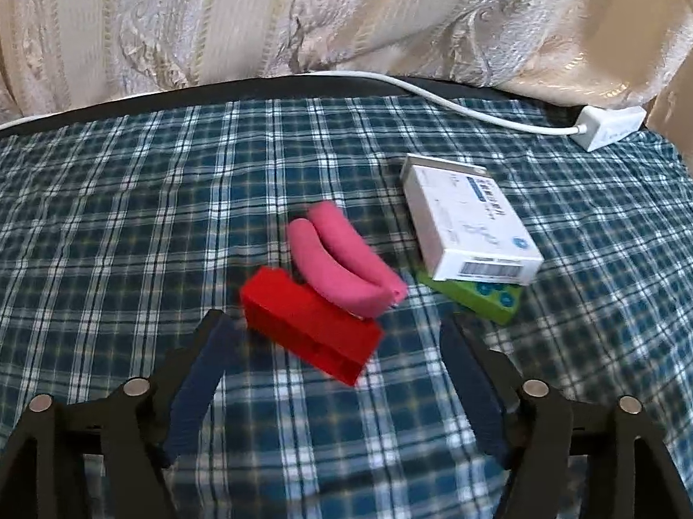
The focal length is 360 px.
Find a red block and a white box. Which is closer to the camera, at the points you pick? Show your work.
Red block: at (289, 312), depth ≈ 14.7 cm
White box: at (472, 236), depth ≈ 17.5 cm
Compare the depths: 14.7 < 17.5
Closer to the camera: red block
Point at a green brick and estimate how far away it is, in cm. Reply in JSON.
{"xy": [495, 302], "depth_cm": 17.5}
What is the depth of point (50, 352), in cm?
14.4
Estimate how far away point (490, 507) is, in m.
0.112
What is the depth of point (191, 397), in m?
0.074
